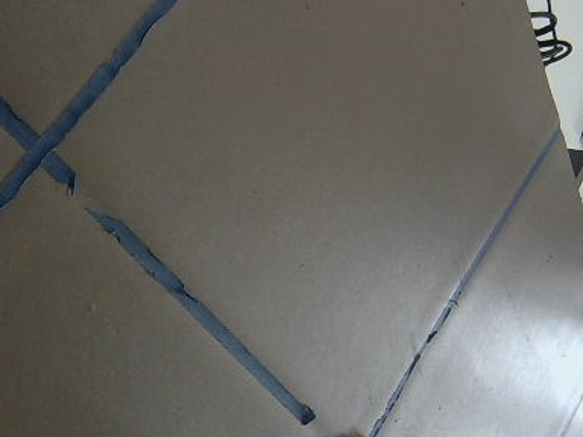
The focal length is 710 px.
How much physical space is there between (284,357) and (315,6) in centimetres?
23.5

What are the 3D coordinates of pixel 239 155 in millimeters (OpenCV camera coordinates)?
(-32, -38, 429)

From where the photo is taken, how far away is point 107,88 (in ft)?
1.160

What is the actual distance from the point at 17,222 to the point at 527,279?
1.874ft

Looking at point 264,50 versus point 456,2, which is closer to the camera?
point 264,50

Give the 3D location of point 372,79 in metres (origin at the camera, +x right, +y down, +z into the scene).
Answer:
(0.056, -0.097, 0.507)

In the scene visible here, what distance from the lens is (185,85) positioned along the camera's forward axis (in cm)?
38.9

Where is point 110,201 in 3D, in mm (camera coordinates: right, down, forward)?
(-96, -9, 367)

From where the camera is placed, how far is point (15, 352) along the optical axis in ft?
1.124

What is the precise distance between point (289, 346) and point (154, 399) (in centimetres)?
11.7

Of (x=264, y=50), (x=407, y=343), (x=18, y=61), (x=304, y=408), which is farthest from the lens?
(x=407, y=343)

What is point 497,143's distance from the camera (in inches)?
25.67

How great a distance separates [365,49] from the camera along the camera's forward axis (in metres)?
0.494

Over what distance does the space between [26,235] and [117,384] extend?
10.8 centimetres

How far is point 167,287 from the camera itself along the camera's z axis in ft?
1.336

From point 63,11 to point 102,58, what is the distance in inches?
1.16

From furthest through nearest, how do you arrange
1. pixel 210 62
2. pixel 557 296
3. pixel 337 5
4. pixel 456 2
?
pixel 557 296, pixel 456 2, pixel 337 5, pixel 210 62

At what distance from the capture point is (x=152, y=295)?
15.73 inches

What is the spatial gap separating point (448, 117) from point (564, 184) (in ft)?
0.816

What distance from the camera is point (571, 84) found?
0.961m

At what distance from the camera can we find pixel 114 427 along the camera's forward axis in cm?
39.7

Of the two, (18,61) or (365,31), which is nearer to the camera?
(18,61)

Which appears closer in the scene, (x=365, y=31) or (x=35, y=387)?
(x=35, y=387)
